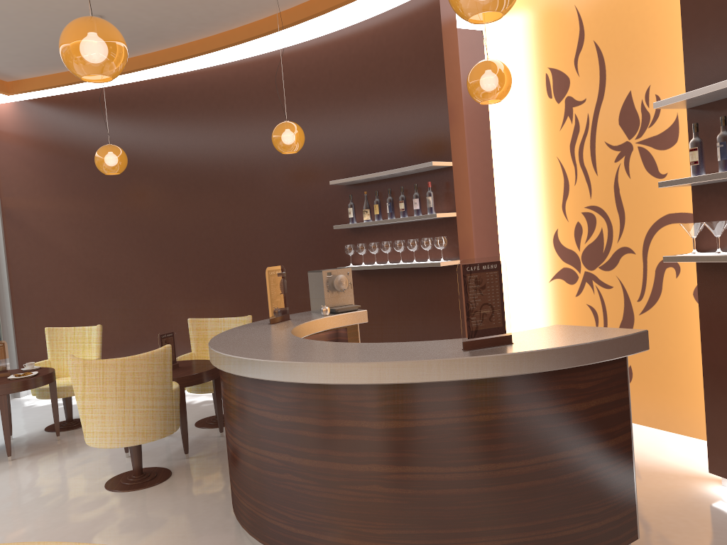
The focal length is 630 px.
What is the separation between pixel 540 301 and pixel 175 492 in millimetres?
3533

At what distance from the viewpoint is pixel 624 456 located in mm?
2989

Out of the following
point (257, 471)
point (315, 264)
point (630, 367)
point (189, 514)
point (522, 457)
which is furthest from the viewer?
point (315, 264)

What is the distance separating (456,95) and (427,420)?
3627 mm

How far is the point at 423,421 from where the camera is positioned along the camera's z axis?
2.79 m

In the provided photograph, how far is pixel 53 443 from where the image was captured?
5936 millimetres

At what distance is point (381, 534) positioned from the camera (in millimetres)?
2870

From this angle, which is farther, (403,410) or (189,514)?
(189,514)

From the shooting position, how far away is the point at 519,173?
5.93m

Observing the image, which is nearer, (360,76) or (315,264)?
(360,76)

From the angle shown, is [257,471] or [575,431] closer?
[575,431]

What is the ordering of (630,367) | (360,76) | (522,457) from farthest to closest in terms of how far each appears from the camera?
(360,76)
(630,367)
(522,457)

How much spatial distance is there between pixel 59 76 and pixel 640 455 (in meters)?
7.43

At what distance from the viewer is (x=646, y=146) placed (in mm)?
4735

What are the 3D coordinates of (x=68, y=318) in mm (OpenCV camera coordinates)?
(-3761, 584, 8026)

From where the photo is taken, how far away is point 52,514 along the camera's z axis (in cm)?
421

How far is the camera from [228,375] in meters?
3.50

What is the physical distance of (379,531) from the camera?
2.87 m

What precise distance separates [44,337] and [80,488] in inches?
161

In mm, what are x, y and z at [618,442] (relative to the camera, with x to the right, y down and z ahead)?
(1197, 800, 2962)

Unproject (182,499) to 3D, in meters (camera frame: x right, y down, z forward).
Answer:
(-1.22, 1.54, 4.26)

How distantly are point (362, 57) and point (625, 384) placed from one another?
4.35 m

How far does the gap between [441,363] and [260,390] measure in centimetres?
100
